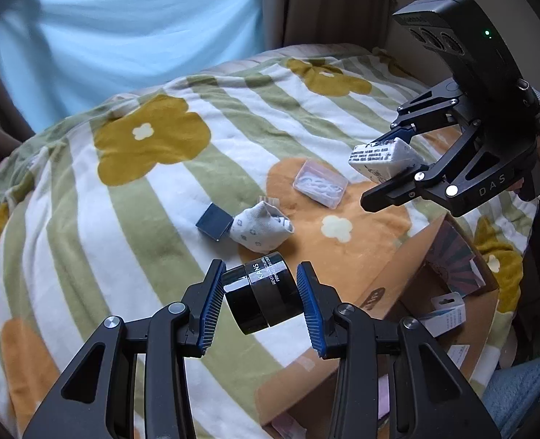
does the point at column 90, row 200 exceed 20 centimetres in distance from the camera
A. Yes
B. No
A.
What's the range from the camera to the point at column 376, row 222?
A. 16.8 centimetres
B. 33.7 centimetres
B.
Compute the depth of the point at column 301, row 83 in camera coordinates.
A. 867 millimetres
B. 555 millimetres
B.
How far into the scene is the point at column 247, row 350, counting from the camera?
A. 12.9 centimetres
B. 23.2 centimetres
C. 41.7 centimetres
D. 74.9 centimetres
B.
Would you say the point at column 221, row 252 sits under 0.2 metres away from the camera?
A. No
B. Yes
A.
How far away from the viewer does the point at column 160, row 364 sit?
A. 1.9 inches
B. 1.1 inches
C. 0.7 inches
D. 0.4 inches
A.
